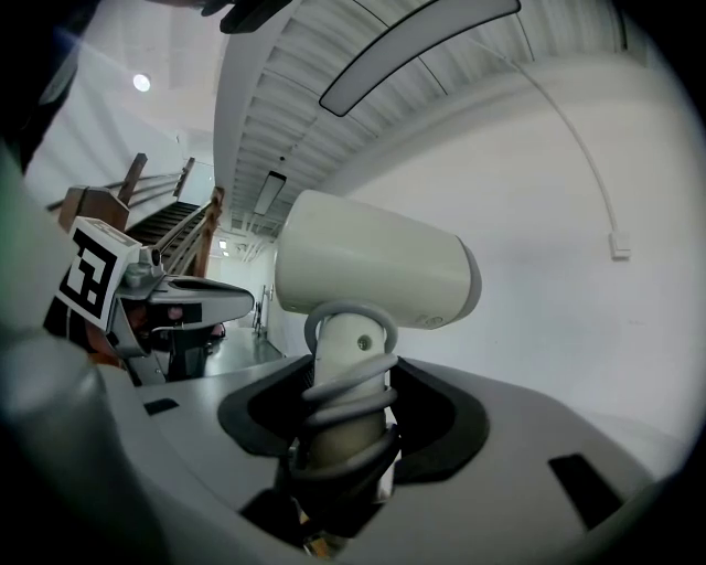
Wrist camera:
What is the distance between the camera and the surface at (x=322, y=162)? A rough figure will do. 159 centimetres.
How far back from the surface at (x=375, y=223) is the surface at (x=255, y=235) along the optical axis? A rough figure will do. 330 centimetres.
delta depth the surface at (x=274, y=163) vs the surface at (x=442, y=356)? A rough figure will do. 95 centimetres.
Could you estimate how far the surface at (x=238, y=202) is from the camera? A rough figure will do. 236 centimetres.
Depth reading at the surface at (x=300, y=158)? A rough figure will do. 151 centimetres.
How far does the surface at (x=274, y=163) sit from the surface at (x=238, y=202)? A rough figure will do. 131 centimetres.
